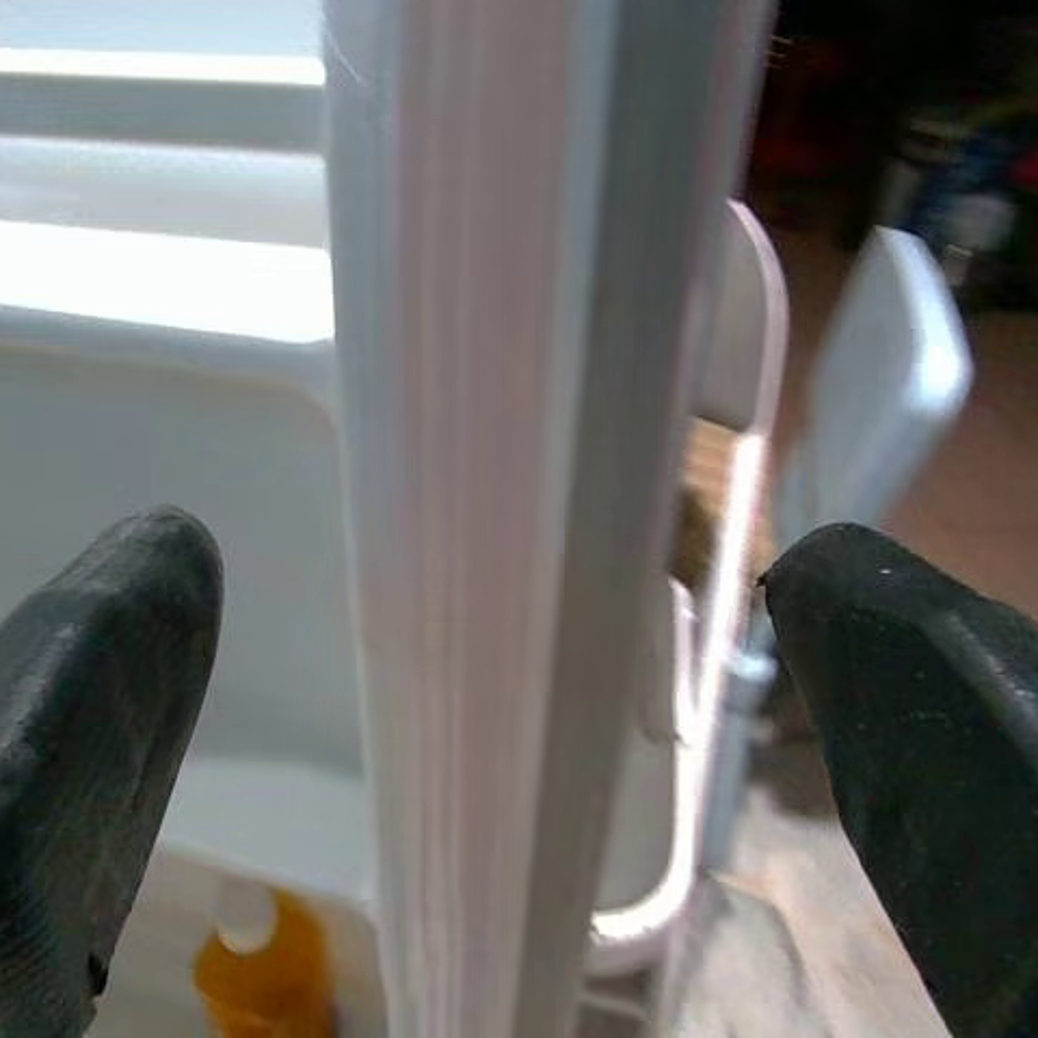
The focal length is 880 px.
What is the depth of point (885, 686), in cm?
7.8
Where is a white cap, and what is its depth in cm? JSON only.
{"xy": [245, 909], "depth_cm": 43.6}
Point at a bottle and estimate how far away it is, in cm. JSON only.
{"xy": [260, 972], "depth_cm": 44.6}
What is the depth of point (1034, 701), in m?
0.064
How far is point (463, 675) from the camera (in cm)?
19.1
